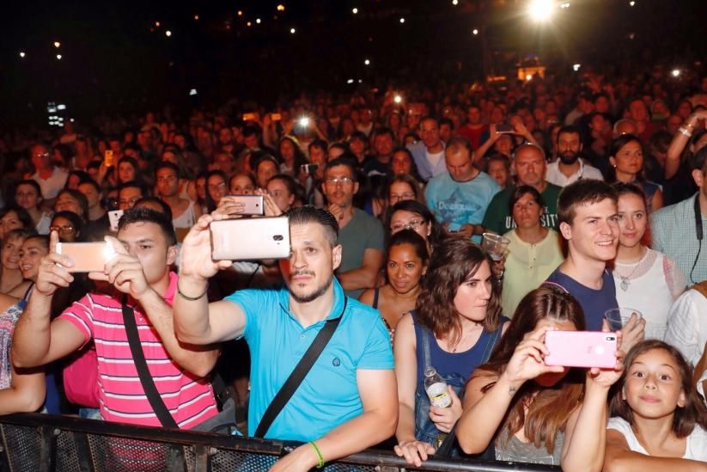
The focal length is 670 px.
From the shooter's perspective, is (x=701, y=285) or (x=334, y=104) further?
(x=334, y=104)

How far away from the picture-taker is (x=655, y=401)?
268cm

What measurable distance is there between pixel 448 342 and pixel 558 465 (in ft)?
3.88

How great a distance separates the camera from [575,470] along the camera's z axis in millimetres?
2320

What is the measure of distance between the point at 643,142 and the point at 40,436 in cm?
861

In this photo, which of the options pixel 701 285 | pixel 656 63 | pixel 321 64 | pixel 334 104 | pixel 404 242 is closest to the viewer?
pixel 701 285

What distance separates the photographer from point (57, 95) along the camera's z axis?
2330 cm

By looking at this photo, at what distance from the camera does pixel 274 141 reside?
12.1 meters

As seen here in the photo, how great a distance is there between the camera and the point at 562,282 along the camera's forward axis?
3762 millimetres

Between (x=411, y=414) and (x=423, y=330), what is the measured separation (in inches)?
19.5

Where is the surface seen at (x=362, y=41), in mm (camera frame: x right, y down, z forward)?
(380, -7815, 26983)

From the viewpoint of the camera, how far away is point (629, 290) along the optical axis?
4118 millimetres

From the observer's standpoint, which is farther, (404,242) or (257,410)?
(404,242)

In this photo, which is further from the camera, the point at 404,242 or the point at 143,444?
the point at 404,242

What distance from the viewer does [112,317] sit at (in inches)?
128

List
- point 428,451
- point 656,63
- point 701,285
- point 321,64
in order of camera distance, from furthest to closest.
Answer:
point 321,64 > point 656,63 > point 701,285 > point 428,451

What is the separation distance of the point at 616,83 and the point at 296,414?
15957 mm

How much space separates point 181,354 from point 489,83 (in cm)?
2121

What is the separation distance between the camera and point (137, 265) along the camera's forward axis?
2.67 metres

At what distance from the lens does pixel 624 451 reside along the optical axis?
2462mm

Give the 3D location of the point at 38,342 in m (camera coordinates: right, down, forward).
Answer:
(-1.40, 0.47, 2.99)

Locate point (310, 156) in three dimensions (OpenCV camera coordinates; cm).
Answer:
(-59, -108, 921)

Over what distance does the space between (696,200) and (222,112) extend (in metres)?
15.7
